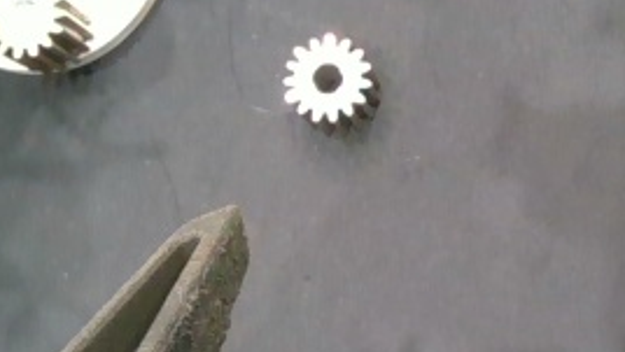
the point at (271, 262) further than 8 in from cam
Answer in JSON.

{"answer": true}

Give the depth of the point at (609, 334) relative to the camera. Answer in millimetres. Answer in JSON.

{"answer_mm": 337}

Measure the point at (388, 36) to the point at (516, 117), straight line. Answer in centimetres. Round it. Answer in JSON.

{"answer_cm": 8}

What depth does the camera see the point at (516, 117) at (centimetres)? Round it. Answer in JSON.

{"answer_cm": 37}

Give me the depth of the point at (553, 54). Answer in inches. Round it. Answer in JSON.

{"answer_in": 15}

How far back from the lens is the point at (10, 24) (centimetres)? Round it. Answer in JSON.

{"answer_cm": 42}

